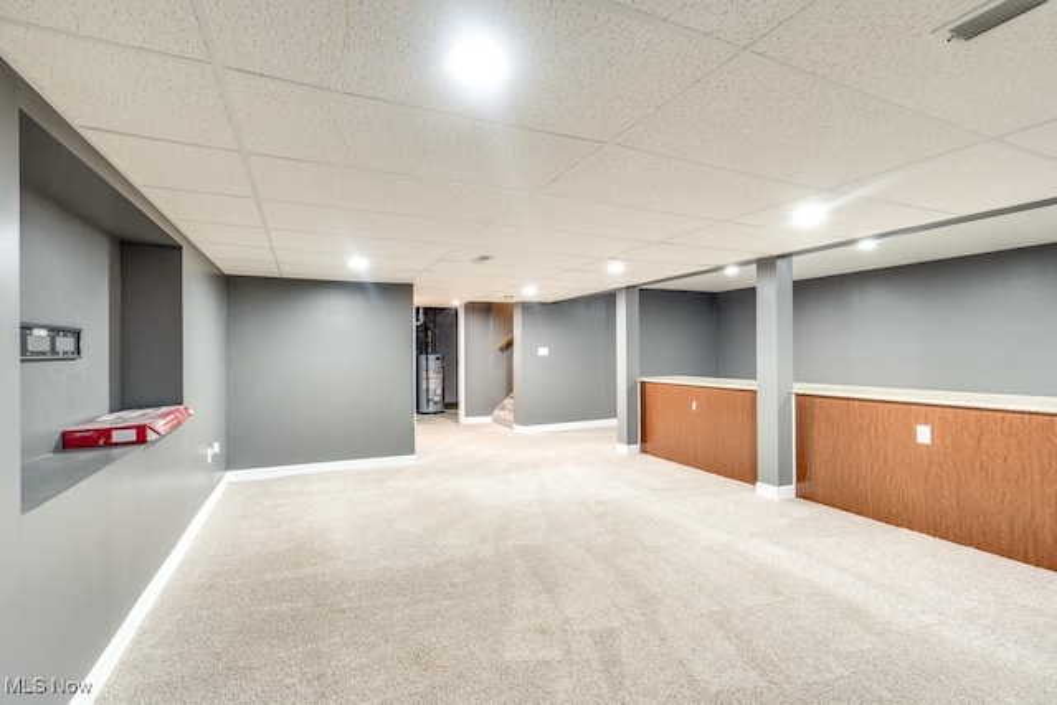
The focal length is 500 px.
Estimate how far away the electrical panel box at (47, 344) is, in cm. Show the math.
Edges: (20, 341), (81, 341)
Real size ≈ 26.8 cm
Size in the image = 81 − 20 = 61 px
Depth = focal length × real size ÷ size in the image = 500 × 26.8 ÷ 61 = 219.7 cm
